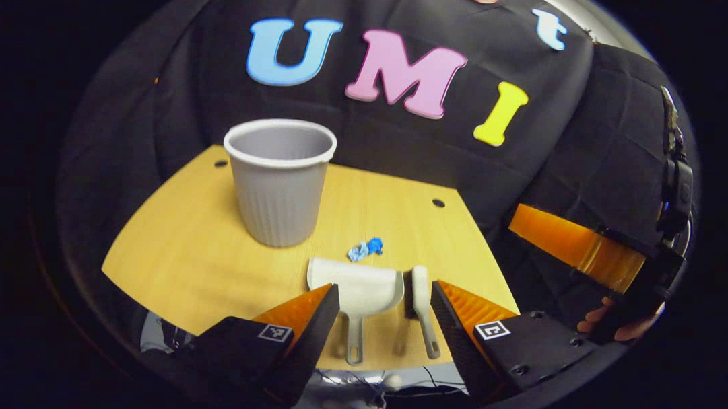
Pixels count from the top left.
Distance from the surface at (309, 119) to the surface at (254, 50)? Use centimetres. Number only.
35.6
Estimate how far the surface at (520, 318) lies from the surface at (297, 321) in the physical scene. Use centimetres. Number only.
11.2
how far away is the surface at (297, 321) from the camera in this shot
Use centimetres. Number only.
9.6
Tell me if the surface at (309, 119) is nearer to the camera than 100 cm.
Yes
Along the viewing direction, how far away is the surface at (520, 318)? Use centimetres. Number only.
6.6
Checking: how far is the surface at (254, 50) from my camera right now? Use centimetres. Number only.
44.6
